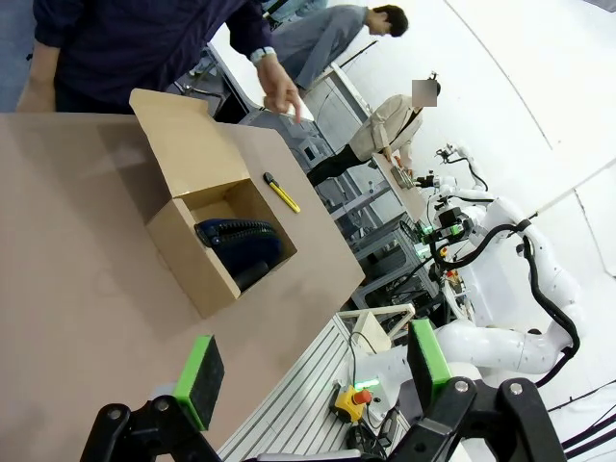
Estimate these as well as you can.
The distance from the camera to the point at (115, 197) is 0.504 meters.
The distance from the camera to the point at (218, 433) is 0.441 meters.
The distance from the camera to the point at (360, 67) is 4.012 meters.
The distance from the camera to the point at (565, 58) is 2.909 meters.
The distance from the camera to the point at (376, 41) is 3.813 meters.
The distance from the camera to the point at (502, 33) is 3.172 meters.
